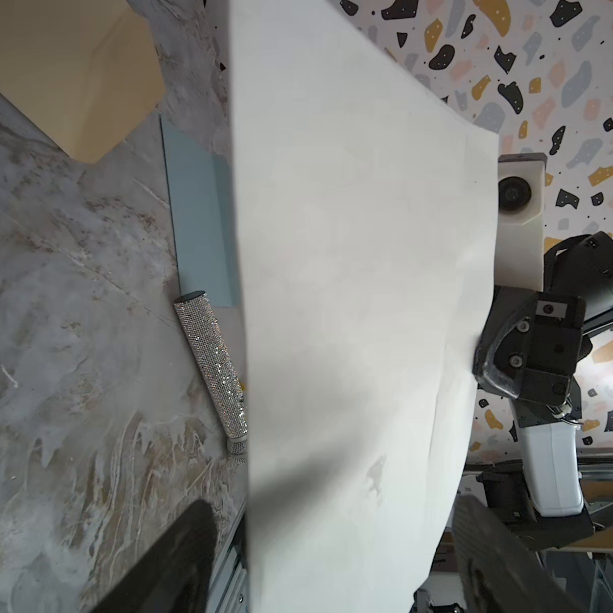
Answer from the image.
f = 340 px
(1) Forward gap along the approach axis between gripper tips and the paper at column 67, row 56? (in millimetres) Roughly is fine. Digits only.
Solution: 308
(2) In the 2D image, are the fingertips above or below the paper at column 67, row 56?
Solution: below
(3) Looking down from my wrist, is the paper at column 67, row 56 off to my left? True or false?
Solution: true
